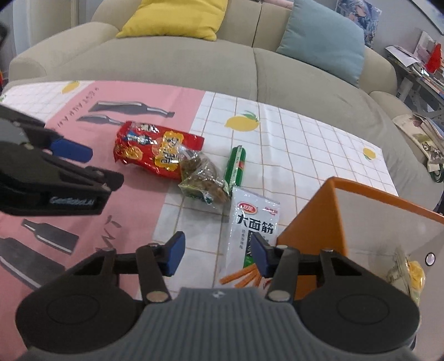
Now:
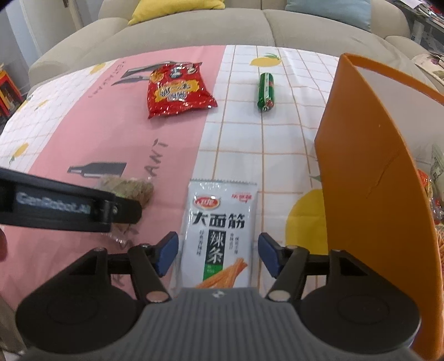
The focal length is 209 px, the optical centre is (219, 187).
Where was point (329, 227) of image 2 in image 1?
hidden
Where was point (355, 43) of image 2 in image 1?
[340, 103]
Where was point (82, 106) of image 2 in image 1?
hidden
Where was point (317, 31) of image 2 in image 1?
[304, 85]
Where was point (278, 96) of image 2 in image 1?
[246, 178]
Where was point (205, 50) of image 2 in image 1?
[182, 96]
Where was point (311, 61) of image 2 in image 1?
[290, 126]
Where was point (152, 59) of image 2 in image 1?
[125, 93]
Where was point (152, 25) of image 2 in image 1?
[138, 45]
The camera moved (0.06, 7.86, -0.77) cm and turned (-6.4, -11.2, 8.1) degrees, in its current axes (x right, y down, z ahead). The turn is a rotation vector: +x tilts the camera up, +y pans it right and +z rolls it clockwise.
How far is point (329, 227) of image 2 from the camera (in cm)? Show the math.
Match in image 1: hidden, so can't triangulate
Depth ≈ 16.3 cm
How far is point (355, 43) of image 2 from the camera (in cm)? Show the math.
Match in image 1: (340, 103)
Lens distortion: too large to triangulate
Depth ≈ 43.5 cm
